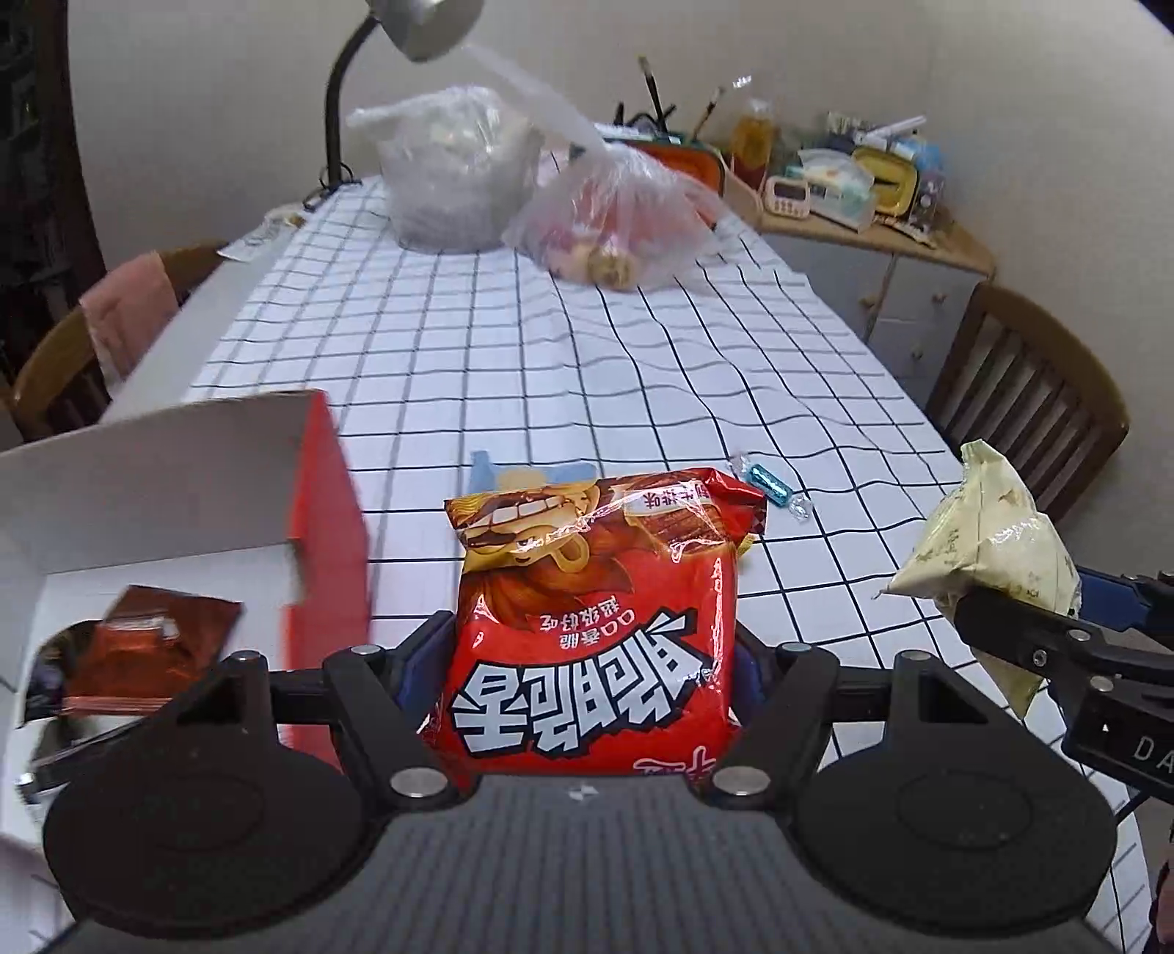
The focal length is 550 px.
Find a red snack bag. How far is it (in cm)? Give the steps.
Pixel: (596, 601)
Opposite edges: (458, 608), (733, 634)
Size in the image = sqrt((733 - 458)^2 + (634 - 608)^2) = 276 px
True size: about 6.5 cm
Distance = focal length * true size / size in the image = 550 * 6.5 / 276 = 13.0 cm
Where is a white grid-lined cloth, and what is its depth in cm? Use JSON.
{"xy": [438, 359], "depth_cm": 45.4}
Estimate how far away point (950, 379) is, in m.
0.96
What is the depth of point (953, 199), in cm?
88.2
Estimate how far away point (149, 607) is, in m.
0.20
